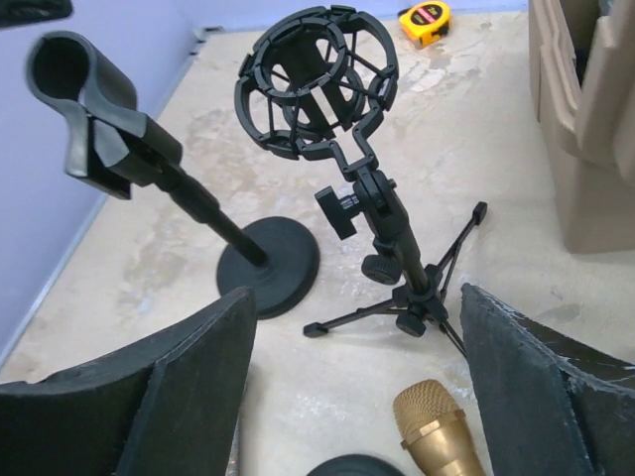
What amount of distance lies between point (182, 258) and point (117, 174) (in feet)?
0.81

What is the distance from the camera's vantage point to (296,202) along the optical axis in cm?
47.6

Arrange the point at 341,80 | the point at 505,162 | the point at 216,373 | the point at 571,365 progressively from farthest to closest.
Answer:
1. the point at 505,162
2. the point at 341,80
3. the point at 216,373
4. the point at 571,365

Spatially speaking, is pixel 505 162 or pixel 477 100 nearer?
pixel 505 162

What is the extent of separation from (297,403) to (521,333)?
302 mm

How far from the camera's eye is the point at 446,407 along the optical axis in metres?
0.28

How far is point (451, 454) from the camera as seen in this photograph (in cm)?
26.6

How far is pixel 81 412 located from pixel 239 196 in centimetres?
46.4

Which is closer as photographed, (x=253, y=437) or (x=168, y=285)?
(x=253, y=437)

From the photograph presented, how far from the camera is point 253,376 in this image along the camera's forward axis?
0.39 meters

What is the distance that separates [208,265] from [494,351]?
1.332ft

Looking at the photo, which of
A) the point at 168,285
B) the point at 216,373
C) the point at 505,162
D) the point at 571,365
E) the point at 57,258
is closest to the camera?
the point at 571,365

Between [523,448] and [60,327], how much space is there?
55.1 cm

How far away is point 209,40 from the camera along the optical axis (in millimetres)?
719

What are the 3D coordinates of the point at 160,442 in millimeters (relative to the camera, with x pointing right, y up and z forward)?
(-28, -36, 79)

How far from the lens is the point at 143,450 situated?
0.07 metres

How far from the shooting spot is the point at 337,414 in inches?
13.69

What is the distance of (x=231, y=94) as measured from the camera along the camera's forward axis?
62.0 centimetres

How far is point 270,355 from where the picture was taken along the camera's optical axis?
0.40 m

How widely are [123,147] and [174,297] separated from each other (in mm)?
263

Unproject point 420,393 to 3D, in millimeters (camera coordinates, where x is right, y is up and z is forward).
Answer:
(72, -108, 292)

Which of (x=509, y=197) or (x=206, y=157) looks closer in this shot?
(x=509, y=197)

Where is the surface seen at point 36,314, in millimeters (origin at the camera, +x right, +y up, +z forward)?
(-336, -93, 546)
